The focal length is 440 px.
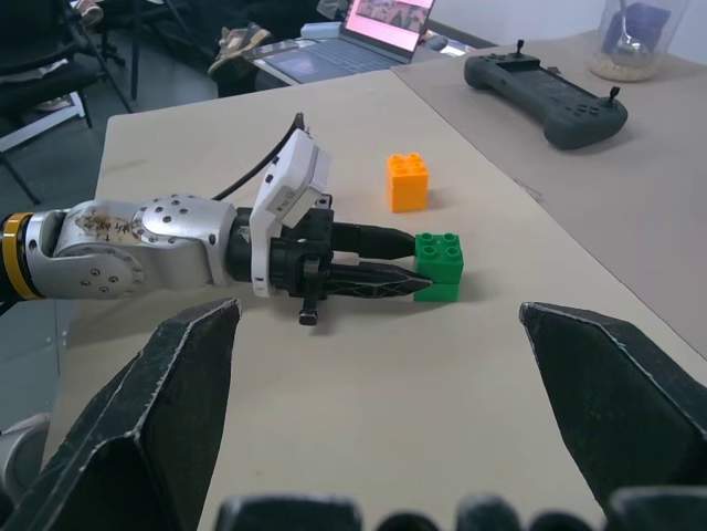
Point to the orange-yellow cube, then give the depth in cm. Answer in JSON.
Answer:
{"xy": [408, 180], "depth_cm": 36.6}

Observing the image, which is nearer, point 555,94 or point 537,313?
point 537,313

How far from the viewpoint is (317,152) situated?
27.1 cm

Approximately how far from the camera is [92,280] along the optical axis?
27.5 centimetres

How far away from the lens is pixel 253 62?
1088 millimetres

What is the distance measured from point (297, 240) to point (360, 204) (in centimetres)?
13.1

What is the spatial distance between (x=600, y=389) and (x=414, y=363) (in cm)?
20.4

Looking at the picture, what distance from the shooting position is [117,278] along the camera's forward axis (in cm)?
27.8

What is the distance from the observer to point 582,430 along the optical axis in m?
0.080

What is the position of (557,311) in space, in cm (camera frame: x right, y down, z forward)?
(4.3, 0.9, 9.0)

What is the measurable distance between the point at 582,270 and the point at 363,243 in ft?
0.539

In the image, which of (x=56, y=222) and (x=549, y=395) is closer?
(x=549, y=395)

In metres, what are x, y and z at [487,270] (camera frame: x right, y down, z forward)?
(0.104, 0.003, 0.330)

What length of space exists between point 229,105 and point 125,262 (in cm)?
35.8

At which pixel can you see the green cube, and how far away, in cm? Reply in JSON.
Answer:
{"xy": [441, 264], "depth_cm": 28.7}

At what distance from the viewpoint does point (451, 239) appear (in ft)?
0.983

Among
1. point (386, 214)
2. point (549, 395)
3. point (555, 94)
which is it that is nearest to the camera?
point (549, 395)

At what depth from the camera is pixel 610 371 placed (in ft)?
0.237

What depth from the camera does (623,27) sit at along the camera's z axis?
538 mm
